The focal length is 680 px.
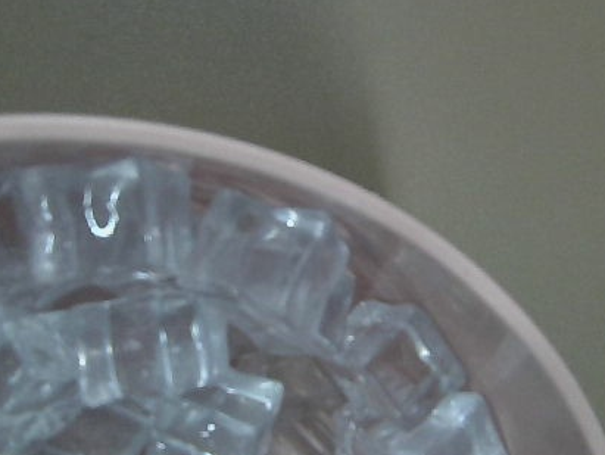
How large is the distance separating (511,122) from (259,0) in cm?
8.5

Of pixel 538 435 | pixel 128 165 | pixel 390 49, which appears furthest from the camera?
pixel 390 49

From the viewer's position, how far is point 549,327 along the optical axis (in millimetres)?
222

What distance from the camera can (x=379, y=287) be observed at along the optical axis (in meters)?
0.17

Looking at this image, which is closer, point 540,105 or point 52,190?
point 52,190

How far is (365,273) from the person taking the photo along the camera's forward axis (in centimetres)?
16.5

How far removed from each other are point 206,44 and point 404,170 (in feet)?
0.22

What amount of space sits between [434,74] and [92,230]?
0.392 ft

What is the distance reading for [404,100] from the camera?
203 mm

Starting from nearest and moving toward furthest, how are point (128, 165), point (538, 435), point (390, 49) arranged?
point (128, 165) < point (538, 435) < point (390, 49)

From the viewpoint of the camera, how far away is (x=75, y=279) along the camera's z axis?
0.13 meters

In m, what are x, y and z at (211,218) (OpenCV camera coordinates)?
(-0.018, -0.002, 0.132)

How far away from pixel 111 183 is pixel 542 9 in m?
0.15

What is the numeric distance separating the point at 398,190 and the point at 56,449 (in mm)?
117

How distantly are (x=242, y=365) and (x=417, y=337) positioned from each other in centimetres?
4.4

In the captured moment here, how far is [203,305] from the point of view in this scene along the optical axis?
0.463 ft

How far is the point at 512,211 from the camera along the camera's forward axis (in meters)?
0.21

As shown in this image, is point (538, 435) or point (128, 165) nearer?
point (128, 165)

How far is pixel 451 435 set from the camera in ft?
0.54

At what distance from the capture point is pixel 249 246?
5.28 inches

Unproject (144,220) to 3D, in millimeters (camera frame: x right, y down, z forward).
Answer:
(-29, -1, 127)

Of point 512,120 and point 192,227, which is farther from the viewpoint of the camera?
point 512,120

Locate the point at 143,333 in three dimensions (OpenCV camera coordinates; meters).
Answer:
(-0.033, 0.022, 0.142)
